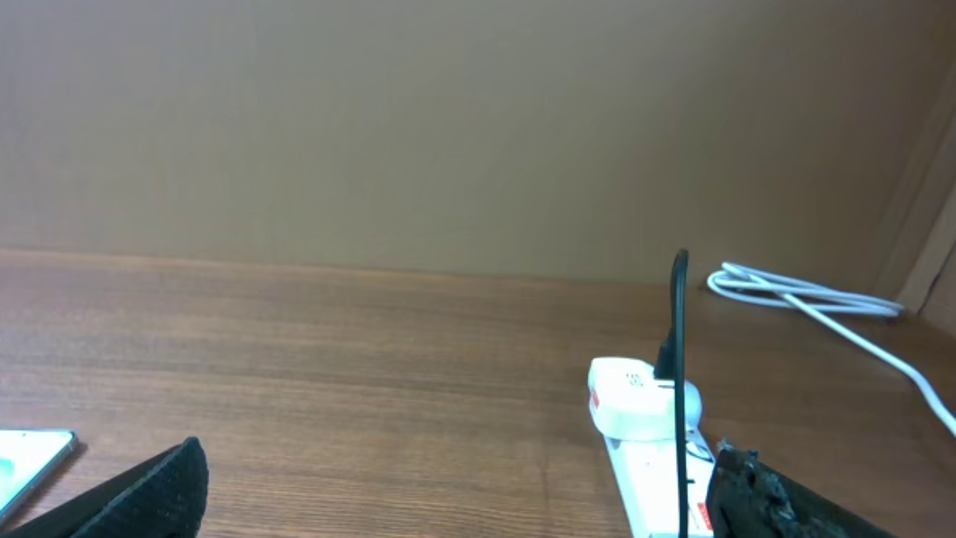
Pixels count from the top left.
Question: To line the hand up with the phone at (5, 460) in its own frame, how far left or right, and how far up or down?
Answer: 286 mm left / 166 mm down

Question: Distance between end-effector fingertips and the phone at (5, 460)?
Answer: roughly 373 mm

